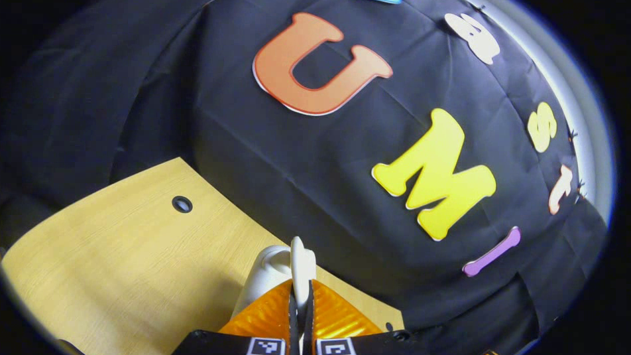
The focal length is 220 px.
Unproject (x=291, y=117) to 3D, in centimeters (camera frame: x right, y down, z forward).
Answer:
(-5.4, -16.3, 47.9)

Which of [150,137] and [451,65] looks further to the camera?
[150,137]

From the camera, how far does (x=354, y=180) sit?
1.687 feet

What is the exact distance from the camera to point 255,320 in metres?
0.076

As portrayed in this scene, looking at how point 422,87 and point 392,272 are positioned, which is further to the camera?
point 392,272

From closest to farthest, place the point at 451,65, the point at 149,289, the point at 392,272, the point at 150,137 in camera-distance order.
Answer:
the point at 149,289 → the point at 451,65 → the point at 150,137 → the point at 392,272

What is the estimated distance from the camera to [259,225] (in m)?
0.575

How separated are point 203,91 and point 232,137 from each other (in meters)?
0.171

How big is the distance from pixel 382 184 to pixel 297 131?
0.256 meters

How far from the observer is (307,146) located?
49.8 cm

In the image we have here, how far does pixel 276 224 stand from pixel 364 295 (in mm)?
435

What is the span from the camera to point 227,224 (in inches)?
19.09

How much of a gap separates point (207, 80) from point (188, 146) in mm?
216

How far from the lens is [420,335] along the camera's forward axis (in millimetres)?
652

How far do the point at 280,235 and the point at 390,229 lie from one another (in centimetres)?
31.9

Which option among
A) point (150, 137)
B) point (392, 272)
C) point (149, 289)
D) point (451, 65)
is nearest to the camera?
point (149, 289)

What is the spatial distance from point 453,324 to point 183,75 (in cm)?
152.7

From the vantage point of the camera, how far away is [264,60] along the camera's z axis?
17.13 inches

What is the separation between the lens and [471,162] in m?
0.467

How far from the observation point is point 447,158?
18.60 inches

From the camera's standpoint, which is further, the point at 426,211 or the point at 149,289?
the point at 426,211

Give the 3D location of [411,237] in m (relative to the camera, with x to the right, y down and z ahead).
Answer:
(0.284, 0.194, 0.549)

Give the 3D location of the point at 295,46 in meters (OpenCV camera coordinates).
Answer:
(-0.043, -0.369, 0.423)
